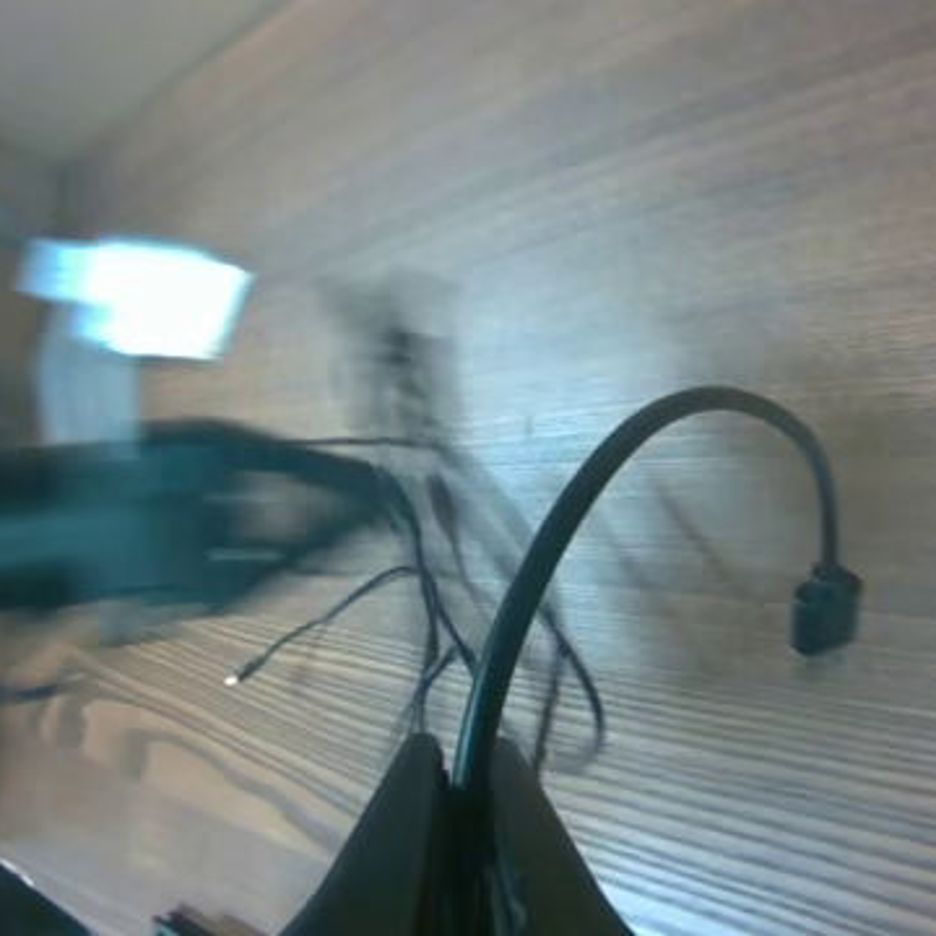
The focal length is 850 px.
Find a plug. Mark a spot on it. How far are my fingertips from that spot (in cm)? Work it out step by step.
Where the fingertips would meet: at (462, 775), depth: about 9.5 cm
Plug: at (825, 612), depth: about 35.0 cm
Forward = object depth - fingertip depth = 35.0 - 9.5 = 25.5 cm
Right of the fingertips: about 15.1 cm
Down from the fingertips: about 2.6 cm
Distance = sqrt(forward^2 + right^2 + down^2) = sqrt(25.5^2 + 15.1^2 + 2.6^2) = 29.7 cm
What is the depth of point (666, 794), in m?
0.387
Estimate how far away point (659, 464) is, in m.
0.411
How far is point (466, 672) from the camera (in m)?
0.477
